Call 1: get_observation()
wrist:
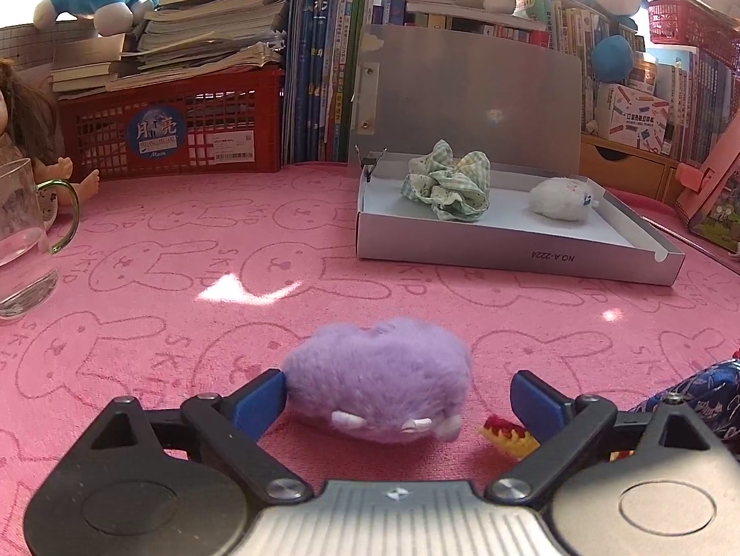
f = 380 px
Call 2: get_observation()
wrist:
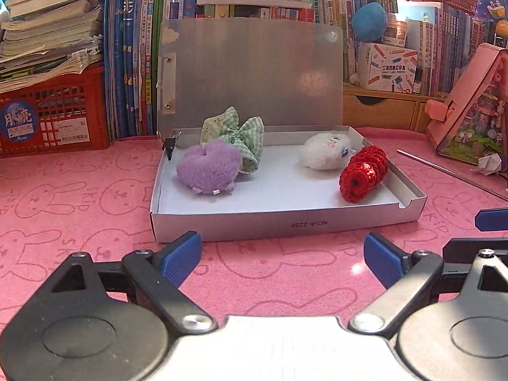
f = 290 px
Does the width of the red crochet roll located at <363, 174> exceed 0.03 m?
yes
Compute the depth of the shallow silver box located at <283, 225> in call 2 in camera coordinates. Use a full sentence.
The shallow silver box located at <283, 225> in call 2 is at a depth of 0.271 m.
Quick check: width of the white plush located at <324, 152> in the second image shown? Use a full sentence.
In reality, the white plush located at <324, 152> in the second image shown is 0.077 m wide.
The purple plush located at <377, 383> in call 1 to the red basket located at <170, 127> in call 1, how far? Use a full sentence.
The purple plush located at <377, 383> in call 1 and the red basket located at <170, 127> in call 1 are 0.497 m apart.
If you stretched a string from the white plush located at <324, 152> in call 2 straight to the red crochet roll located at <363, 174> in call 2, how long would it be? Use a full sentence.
Measured in 3D, the distance from the white plush located at <324, 152> in call 2 to the red crochet roll located at <363, 174> in call 2 is 0.080 m.
